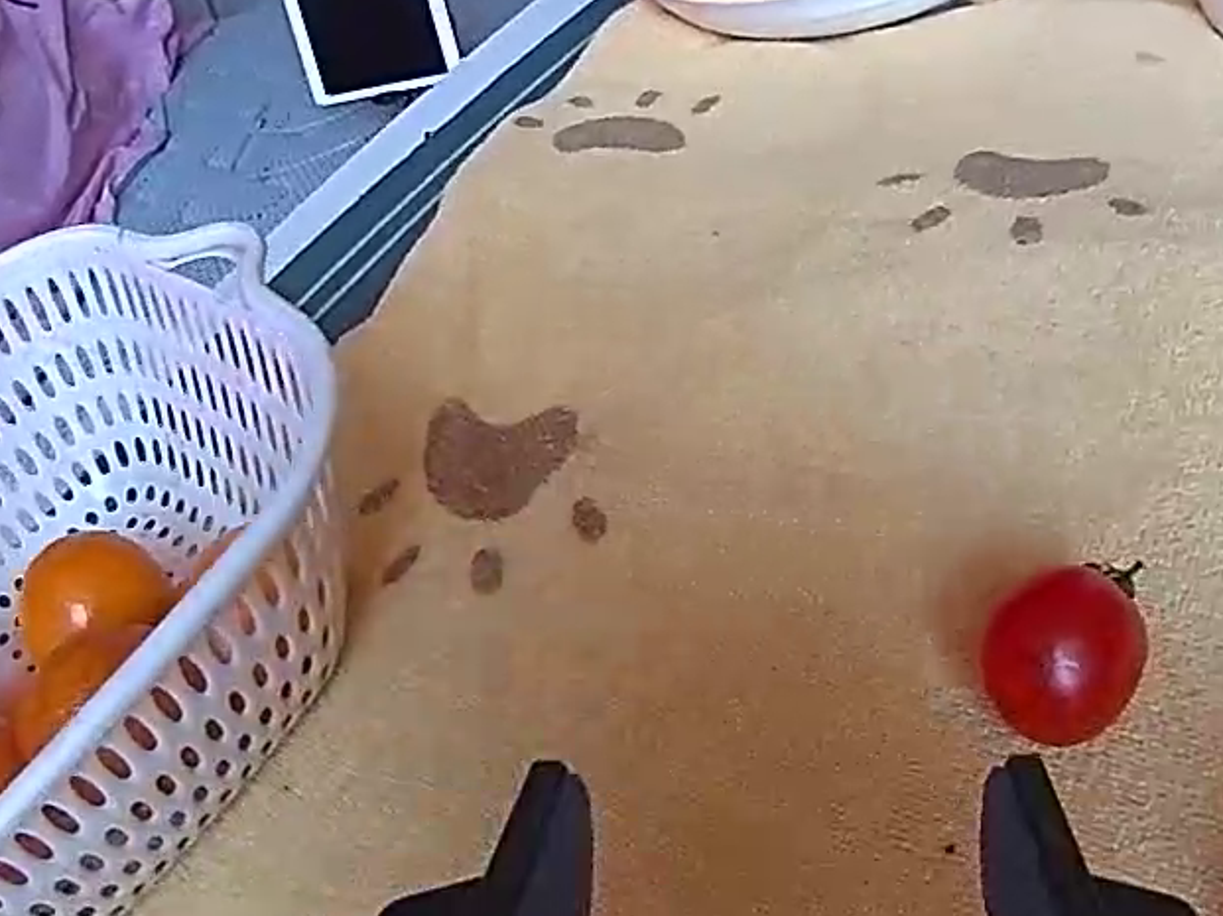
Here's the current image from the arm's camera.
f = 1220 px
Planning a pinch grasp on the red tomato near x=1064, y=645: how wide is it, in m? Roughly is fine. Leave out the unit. 0.03
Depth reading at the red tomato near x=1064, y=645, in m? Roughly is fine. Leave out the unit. 0.18
